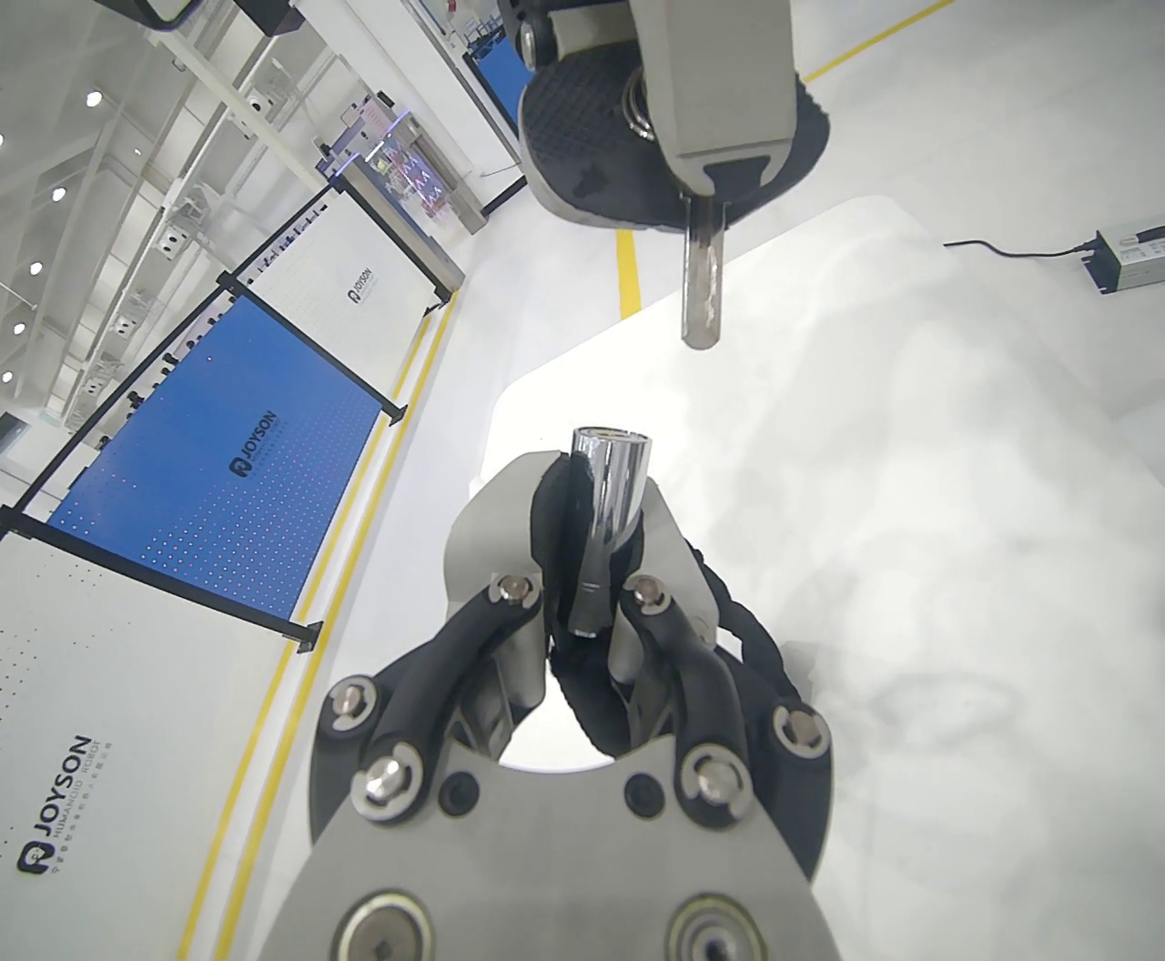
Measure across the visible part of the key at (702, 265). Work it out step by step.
True size ~ 2.7 cm
Edge pixels: (699, 350), (706, 198)
Apparent size = sqrt((706 - 699)**2 + (350 - 198)**2) = 152 px
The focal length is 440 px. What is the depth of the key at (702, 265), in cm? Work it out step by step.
Depth = focal length * true size / apparent size = 440 * 2.7 / 152 = 7.8 cm
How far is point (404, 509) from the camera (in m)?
2.159
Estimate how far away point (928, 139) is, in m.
1.379
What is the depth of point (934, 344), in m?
0.349
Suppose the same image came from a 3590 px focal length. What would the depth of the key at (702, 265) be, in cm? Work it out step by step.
Depth = focal length * true size / apparent size = 3590 * 2.7 / 152 = 63.8 cm
